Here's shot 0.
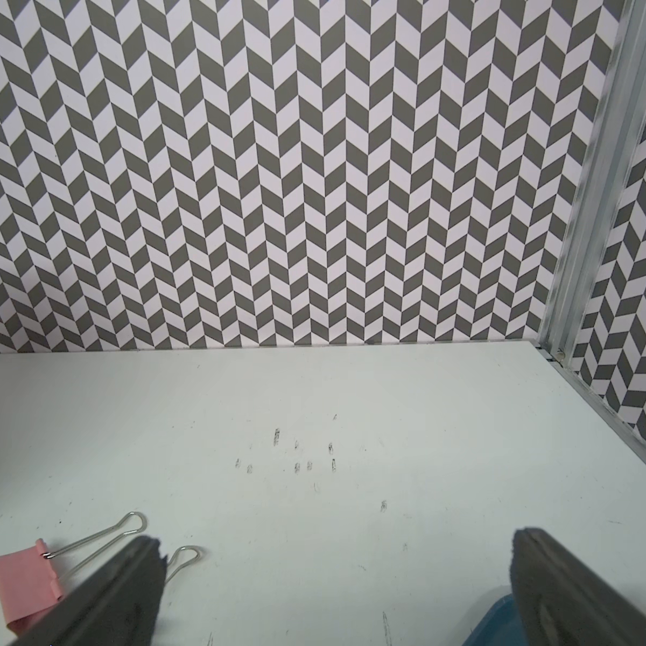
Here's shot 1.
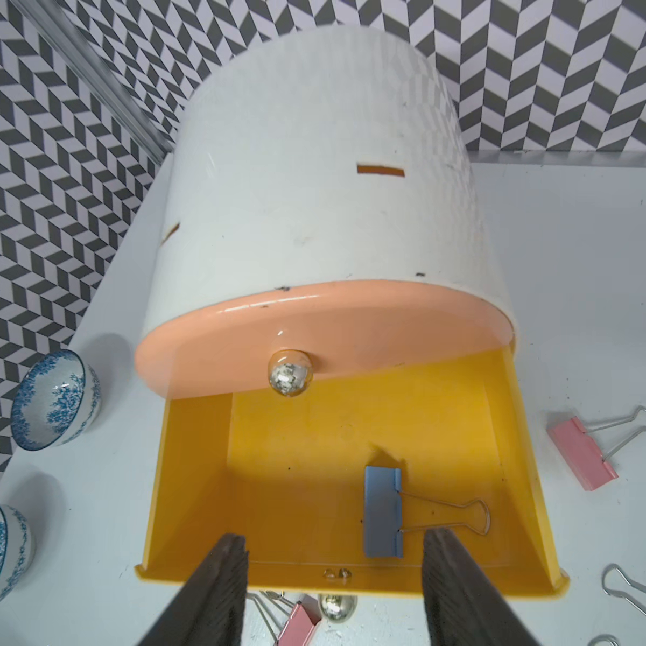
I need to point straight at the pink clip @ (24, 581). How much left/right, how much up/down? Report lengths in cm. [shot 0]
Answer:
Left 17.0 centimeters, then down 12.8 centimeters
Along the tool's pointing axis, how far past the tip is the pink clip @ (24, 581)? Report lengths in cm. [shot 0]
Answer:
6.6 centimeters
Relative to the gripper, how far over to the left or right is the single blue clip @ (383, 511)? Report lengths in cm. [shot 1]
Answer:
Right 4.7 centimeters
